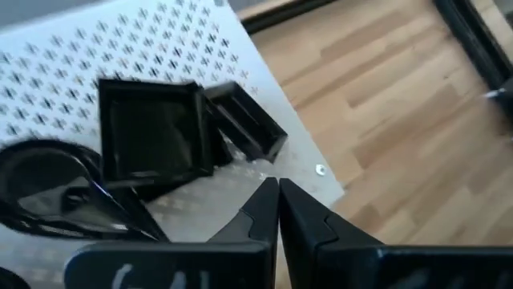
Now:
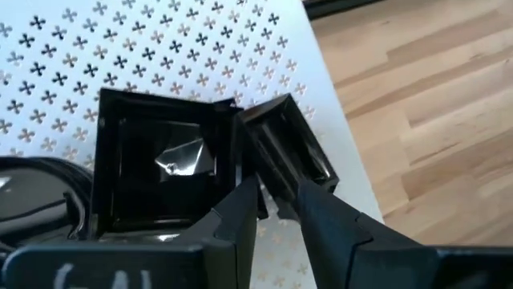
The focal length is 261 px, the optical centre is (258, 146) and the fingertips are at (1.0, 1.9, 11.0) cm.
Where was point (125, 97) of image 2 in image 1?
[118, 85]
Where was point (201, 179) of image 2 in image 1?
[186, 139]
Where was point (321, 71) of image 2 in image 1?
[259, 61]
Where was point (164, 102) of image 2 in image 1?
[147, 87]
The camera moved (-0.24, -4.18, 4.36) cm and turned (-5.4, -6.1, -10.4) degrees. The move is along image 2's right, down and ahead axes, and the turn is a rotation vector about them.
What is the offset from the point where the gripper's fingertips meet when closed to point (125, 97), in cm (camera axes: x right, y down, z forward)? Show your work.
Match in image 1: (118, 85)
Lens distortion: small
With the camera's turn undone = (118, 85) rotated by (5.4, 6.1, 10.4) degrees = (163, 40)
Parallax in y = 40 - 97 = -57 px
Pixels from centre = 40 - 146 = -106 px
Depth = (focal length * move down - pixels from centre * move ahead) / parallax = (261 * (-4.18) - (-106) * 4.36) / (-57) = (-1090.98 - (-462.16)) / (-57) = -628.82 / (-57) = 11.0 cm
Right of the camera = (x - centre x) * depth / focal length = (125 - 258) * 11.0 / 261 = -5.6 cm
Down from the camera = (y - centre y) * depth / focal length = (97 - 146) * 11.0 / 261 = -2.1 cm
From the fingertips = (right, down, depth) - fingertips = (-5.6, -2.1, 11.0) - (1.0, 1.9, 11.0) = (-6.6, -4.0, 0.0) cm
Between the fingers? no
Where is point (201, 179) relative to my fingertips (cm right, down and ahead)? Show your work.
Match in image 1: (186, 139)
Lens distortion: small
With the camera's turn undone = (186, 139) rotated by (5.4, 6.1, 10.4) degrees = (219, 105)
Parallax in y = 105 - 179 = -74 px
Pixels from centre = 105 - 146 = -41 px
Depth = (focal length * move down - pixels from centre * move ahead) / parallax = (261 * (-4.18) - (-41) * 4.36) / (-74) = (-1090.98 - (-178.76)) / (-74) = -912.22 / (-74) = 12.3 cm
Right of the camera = (x - centre x) * depth / focal length = (201 - 258) * 12.3 / 261 = -2.7 cm
Down from the camera = (y - centre y) * depth / focal length = (179 - 146) * 12.3 / 261 = 1.6 cm
From the fingertips = (right, down, depth) - fingertips = (-2.7, 1.6, 12.3) - (1.0, 1.9, 11.0) = (-3.7, -0.3, 1.3) cm
Between the fingers? maybe
